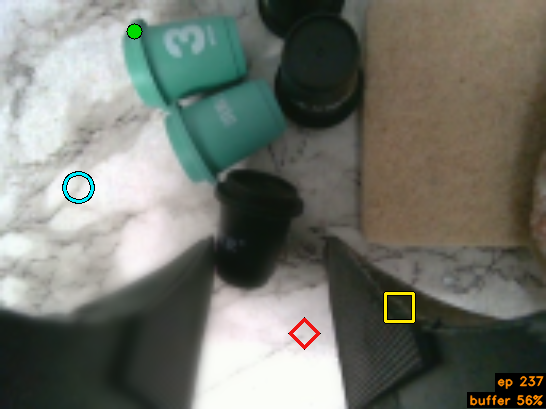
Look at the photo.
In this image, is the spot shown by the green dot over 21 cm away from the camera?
No.

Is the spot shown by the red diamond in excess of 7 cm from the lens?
Yes.

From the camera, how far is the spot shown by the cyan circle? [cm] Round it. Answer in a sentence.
The scene depth at the spot shown by the cyan circle is 17 cm.

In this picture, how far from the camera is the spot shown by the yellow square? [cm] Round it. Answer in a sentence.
The spot shown by the yellow square sits 7 cm from the camera.

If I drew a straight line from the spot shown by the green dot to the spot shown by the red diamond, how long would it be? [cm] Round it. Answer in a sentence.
Measured in 3D, the distance from the spot shown by the green dot to the spot shown by the red diamond is 15 cm.

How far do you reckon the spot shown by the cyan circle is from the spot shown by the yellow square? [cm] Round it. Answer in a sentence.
Measured point to point, the spot shown by the cyan circle and the spot shown by the yellow square are 16 cm apart.

